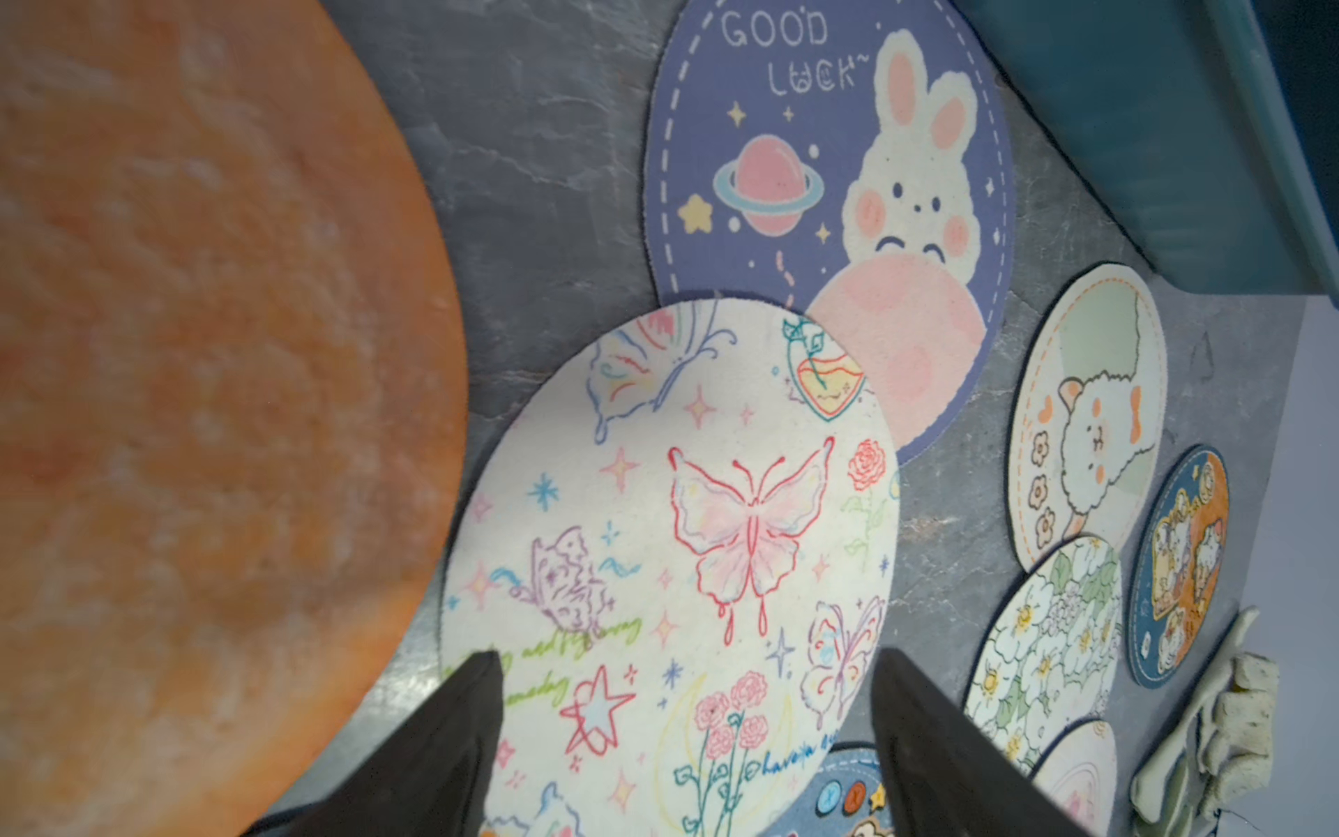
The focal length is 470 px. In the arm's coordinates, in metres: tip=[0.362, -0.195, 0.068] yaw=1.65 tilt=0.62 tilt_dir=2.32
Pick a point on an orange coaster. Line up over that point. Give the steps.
Orange coaster: at (217, 434)
Spot straight below the gripper: (590, 580)
Error right in the image ~ -0.078 m
Error up in the image ~ 0.047 m
Image right, in the arm's axes = (cos(yaw), sin(yaw)) = (cos(1.65), sin(1.65)) = (-0.079, 0.997)
Image up, in the arm's axes = (-sin(yaw), cos(yaw)) = (-0.997, -0.079)
Move = error right * image right + error up * image up = -0.078 * (-0.079, 0.997) + 0.047 * (-0.997, -0.079) = (-0.041, -0.081) m
New position = tip + move = (0.362, -0.195) + (-0.041, -0.081) = (0.321, -0.276) m
Length of the move = sqrt((-0.041)**2 + (-0.081)**2) = 0.091 m
Lined up before moving (within 0.02 m)? 0.091 >= 0.02, so no
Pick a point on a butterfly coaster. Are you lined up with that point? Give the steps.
Butterfly coaster: at (674, 543)
Spot straight below the gripper: (590, 580)
Error right in the image ~ 0.028 m
Error up in the image ~ 0.006 m
Image right, in the arm's axes = (cos(yaw), sin(yaw)) = (cos(1.65), sin(1.65)) = (-0.079, 0.997)
Image up, in the arm's axes = (-sin(yaw), cos(yaw)) = (-0.997, -0.079)
Move = error right * image right + error up * image up = 0.028 * (-0.079, 0.997) + 0.006 * (-0.997, -0.079) = (-0.008, 0.027) m
New position = tip + move = (0.362, -0.195) + (-0.008, 0.027) = (0.354, -0.168) m
Length of the move = sqrt((-0.008)**2 + 0.027**2) = 0.028 m
Lined up (within 0.02 m)? 0.028 >= 0.02, so no
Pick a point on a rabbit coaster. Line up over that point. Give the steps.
Rabbit coaster: at (834, 182)
Spot straight below the gripper: (590, 580)
Error right in the image ~ 0.086 m
Error up in the image ~ 0.117 m
Image right, in the arm's axes = (cos(yaw), sin(yaw)) = (cos(1.65), sin(1.65)) = (-0.079, 0.997)
Image up, in the arm's axes = (-sin(yaw), cos(yaw)) = (-0.997, -0.079)
Move = error right * image right + error up * image up = 0.086 * (-0.079, 0.997) + 0.117 * (-0.997, -0.079) = (-0.123, 0.076) m
New position = tip + move = (0.362, -0.195) + (-0.123, 0.076) = (0.239, -0.119) m
Length of the move = sqrt((-0.123)**2 + 0.076**2) = 0.145 m
Lined up before moving (within 0.02 m)? 0.145 >= 0.02, so no
